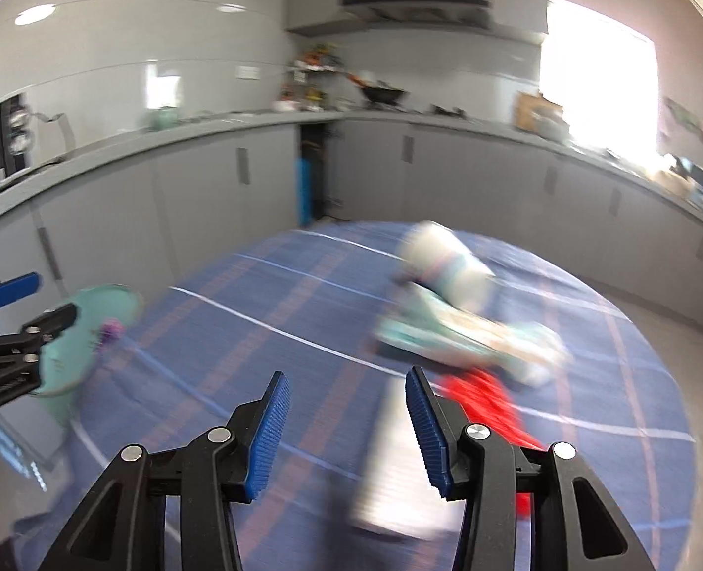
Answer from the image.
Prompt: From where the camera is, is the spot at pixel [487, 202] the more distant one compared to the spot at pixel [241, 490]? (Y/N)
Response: Y

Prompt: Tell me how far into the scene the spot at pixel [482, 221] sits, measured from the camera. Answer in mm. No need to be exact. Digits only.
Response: 1602

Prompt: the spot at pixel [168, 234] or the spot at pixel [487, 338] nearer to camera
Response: spot at pixel [487, 338]

